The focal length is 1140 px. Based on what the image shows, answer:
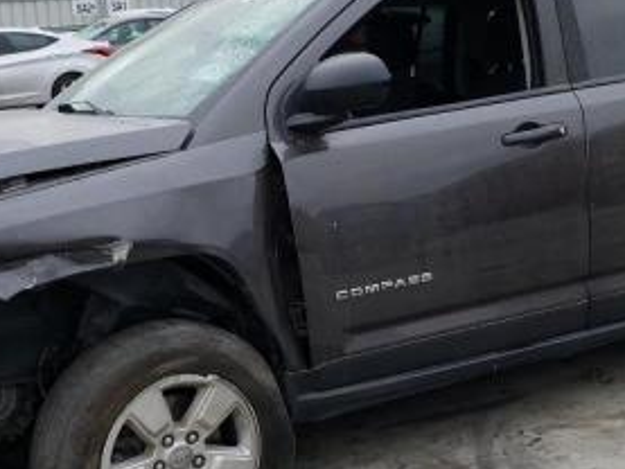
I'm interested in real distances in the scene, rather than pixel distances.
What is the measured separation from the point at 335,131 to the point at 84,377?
3.54ft

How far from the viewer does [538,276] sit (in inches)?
154

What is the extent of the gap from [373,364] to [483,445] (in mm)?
733

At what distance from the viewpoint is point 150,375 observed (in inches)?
126

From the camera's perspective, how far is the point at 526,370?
487 centimetres

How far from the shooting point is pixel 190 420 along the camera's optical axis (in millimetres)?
3303

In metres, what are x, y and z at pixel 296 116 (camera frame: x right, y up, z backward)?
(-0.05, 0.36, -3.48)

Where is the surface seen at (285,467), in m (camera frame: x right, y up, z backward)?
(-0.08, -0.71, -3.48)

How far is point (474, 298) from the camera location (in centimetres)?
379

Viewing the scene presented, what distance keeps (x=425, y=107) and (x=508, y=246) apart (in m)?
0.55

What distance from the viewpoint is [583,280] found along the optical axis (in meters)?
4.04

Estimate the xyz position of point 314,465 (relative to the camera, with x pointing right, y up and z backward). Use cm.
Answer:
(1, -83, -407)

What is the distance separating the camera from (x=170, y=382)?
3.25 m

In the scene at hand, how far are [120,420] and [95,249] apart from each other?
48 cm

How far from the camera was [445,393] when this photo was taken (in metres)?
4.66

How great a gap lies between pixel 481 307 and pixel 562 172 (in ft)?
1.82

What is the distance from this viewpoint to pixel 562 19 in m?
4.08

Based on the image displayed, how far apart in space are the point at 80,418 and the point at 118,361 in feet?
0.61
